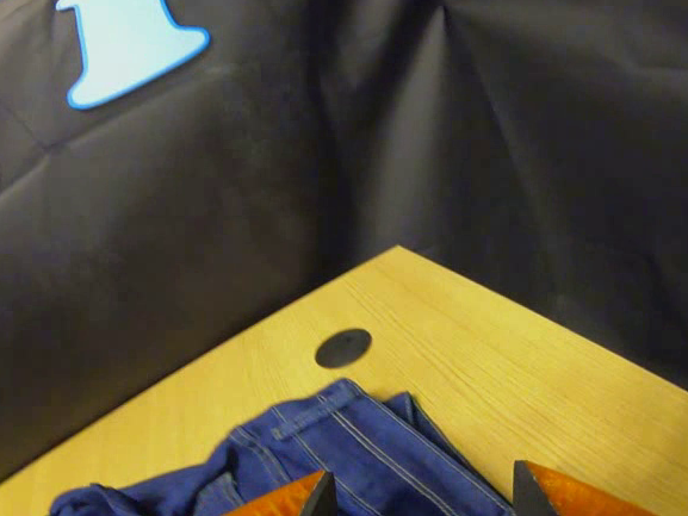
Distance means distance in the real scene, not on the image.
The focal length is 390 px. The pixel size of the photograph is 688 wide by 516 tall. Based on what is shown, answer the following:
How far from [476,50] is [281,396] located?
0.574 m

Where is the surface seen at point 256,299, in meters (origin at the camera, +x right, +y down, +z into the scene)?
(-0.109, 0.056, 0.466)

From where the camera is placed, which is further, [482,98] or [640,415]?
[482,98]

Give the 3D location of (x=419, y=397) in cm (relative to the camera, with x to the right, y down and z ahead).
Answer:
(4.9, 10.7, 23.9)

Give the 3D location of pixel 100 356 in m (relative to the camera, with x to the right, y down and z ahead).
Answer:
(-0.310, 0.121, 0.394)

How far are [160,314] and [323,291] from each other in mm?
203

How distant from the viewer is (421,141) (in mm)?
498

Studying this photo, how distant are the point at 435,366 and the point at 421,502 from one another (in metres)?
0.121

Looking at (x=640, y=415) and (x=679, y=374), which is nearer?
(x=640, y=415)

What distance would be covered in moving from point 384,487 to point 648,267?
480 millimetres

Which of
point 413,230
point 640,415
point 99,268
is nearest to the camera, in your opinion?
point 640,415

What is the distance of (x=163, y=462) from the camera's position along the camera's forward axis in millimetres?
257

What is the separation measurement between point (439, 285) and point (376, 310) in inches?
2.73

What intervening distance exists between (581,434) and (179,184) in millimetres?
448

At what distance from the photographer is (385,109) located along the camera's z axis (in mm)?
477

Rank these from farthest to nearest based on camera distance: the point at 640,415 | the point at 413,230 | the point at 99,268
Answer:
1. the point at 413,230
2. the point at 99,268
3. the point at 640,415

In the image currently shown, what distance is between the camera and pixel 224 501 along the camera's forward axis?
0.650ft

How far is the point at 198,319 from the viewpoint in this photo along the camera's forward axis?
44.0 cm

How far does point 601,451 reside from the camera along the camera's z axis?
0.477ft

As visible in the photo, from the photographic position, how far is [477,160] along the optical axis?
1.729ft

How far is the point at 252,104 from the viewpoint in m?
0.408

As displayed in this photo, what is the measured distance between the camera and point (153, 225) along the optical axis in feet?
1.307
